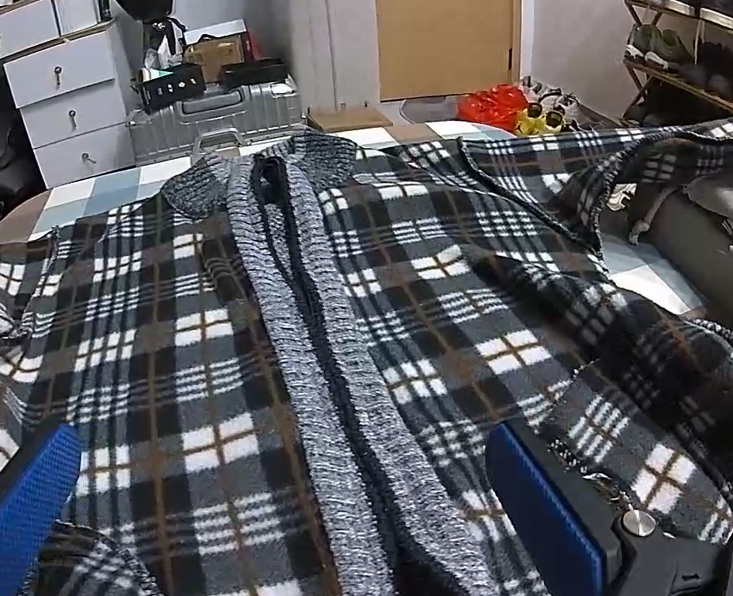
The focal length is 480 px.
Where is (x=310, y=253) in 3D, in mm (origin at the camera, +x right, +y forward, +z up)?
(-38, 324, 31)

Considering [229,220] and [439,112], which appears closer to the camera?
[229,220]

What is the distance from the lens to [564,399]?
0.232 meters

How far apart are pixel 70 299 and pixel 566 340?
0.331m

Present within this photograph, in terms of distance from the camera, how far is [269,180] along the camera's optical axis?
1.269ft

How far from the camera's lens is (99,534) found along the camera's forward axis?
0.557 ft

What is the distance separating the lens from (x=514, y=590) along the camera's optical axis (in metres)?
0.161

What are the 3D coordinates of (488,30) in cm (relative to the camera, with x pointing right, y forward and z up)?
(57.9, 183.9, 115.0)

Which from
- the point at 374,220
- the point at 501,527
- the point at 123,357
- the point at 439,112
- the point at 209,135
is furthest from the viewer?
the point at 439,112

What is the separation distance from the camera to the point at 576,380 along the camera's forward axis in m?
0.241

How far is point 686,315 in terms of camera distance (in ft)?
0.989

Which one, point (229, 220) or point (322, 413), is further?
point (229, 220)

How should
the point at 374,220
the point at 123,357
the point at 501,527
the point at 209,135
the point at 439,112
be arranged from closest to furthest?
the point at 501,527 → the point at 123,357 → the point at 374,220 → the point at 209,135 → the point at 439,112

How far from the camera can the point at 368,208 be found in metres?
0.359

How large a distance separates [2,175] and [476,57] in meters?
1.930

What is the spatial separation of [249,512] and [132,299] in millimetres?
179

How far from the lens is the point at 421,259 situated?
1.090ft

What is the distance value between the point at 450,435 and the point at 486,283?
0.395ft

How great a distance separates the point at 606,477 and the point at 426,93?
2.028m

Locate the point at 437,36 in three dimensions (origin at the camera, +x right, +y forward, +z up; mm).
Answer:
(337, 1806, 1087)

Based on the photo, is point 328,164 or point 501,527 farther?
point 328,164

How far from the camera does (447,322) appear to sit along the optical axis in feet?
0.928

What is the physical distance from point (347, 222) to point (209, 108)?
915mm
